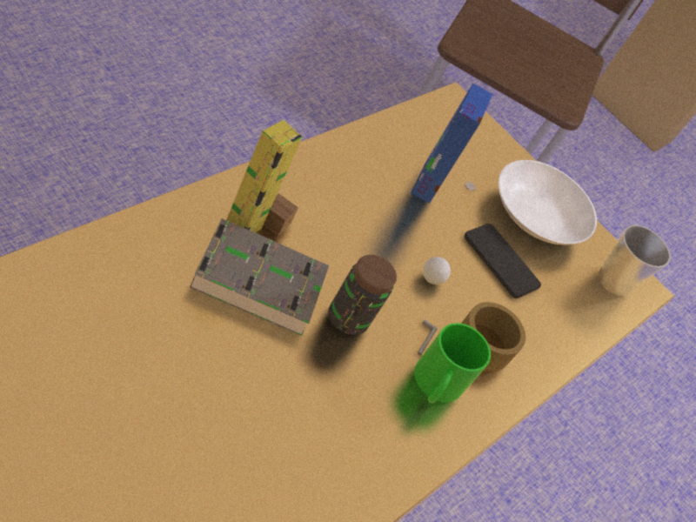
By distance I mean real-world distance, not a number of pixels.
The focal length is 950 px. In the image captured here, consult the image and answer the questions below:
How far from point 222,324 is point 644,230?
0.753 metres

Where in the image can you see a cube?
[280, 215]

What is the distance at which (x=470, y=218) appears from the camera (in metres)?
1.610

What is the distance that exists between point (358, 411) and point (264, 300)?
0.649 feet

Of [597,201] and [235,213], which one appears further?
[597,201]

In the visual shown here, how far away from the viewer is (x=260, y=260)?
1346 millimetres

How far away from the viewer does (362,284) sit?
128.1 centimetres

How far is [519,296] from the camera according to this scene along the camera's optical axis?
152.6 cm

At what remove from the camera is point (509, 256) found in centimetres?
157.4

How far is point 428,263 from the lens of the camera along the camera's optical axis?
1.461 metres

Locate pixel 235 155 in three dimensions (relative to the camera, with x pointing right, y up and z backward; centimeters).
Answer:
(-31.6, 29.7, -266.7)

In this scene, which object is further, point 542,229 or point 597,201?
point 597,201

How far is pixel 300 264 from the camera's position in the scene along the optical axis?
1369mm

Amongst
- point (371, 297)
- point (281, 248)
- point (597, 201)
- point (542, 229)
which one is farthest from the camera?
point (597, 201)

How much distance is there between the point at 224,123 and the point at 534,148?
1.019 metres

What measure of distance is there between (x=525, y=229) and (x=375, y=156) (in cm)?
28.3

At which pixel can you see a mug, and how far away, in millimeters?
[444,371], 1300 millimeters

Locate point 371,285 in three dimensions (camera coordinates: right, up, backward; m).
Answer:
(0.032, -0.033, -1.276)

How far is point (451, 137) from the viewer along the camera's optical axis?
1.495 meters
